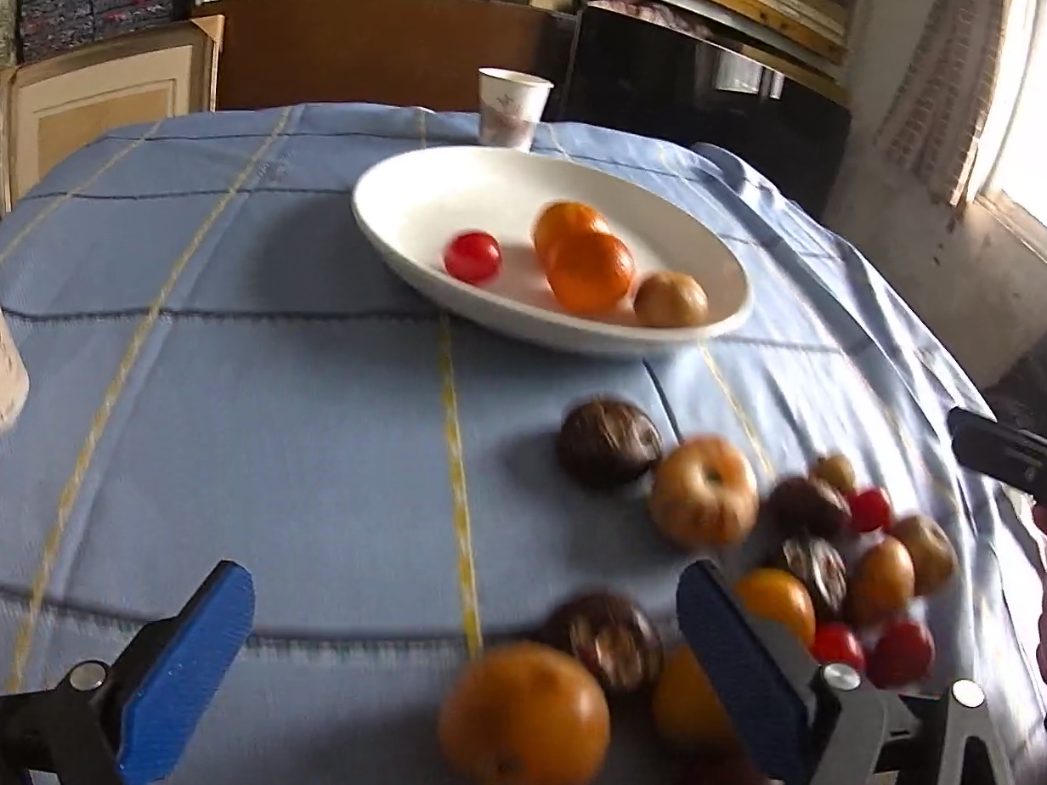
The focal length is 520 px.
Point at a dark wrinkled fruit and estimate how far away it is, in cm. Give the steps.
Position in the image: (606, 439)
Edges: (573, 409), (640, 476)
Size in pixels = √((640 − 573)² + (476 − 409)²) = 95 px
Physical size ≈ 3.8 cm
Depth = focal length × physical size ÷ size in pixels = 520 × 3.8 ÷ 95 = 20.8 cm
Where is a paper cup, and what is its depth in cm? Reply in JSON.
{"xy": [512, 98], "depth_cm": 43.6}
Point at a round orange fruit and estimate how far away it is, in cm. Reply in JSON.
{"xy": [525, 715], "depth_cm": 10.8}
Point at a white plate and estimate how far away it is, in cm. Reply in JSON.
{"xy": [421, 197], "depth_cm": 33.8}
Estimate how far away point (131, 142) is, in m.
0.422
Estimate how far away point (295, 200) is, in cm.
35.1
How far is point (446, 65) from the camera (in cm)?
106.6
